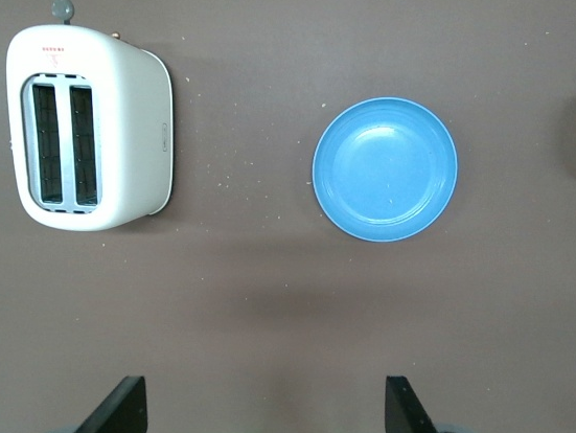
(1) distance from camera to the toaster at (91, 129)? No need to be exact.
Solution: It's about 19in away.
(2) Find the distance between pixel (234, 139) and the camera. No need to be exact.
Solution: About 23in from the camera.
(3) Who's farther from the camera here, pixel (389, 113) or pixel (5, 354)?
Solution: Pixel (5, 354), it's more distant.
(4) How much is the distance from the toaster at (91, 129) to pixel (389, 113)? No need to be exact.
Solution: They're about 15in apart.
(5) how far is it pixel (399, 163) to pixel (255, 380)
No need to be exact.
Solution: Close to 16in.
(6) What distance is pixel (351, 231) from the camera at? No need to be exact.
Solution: Estimated at 23in.
